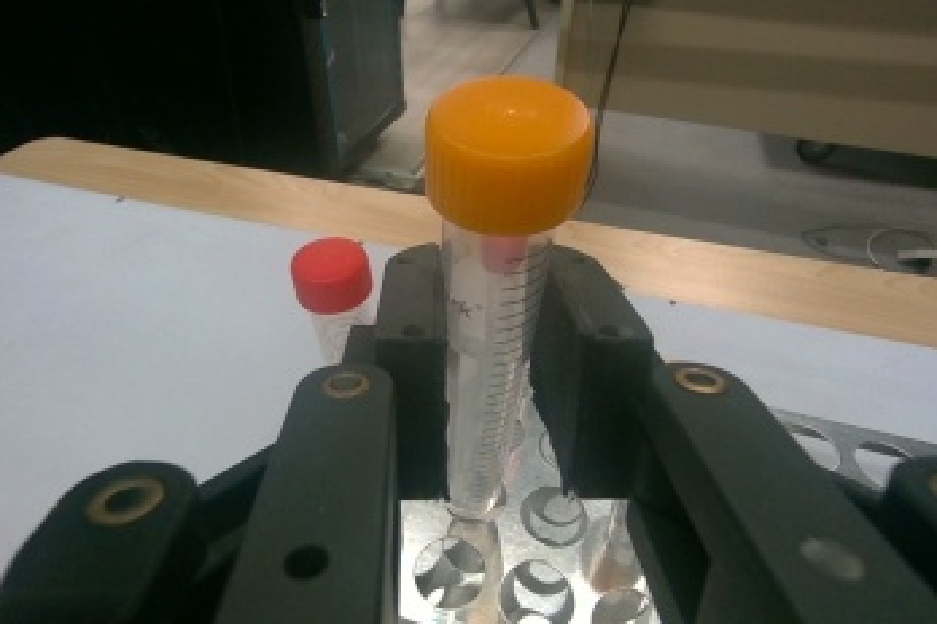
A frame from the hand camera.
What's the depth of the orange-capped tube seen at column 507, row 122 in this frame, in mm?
roughly 65 millimetres

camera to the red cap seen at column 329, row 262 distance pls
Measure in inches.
roughly 6.2 inches

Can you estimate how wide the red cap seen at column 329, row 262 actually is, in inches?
roughly 0.8 inches

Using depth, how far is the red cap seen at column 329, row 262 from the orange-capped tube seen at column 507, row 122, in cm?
roughly 10.0 centimetres

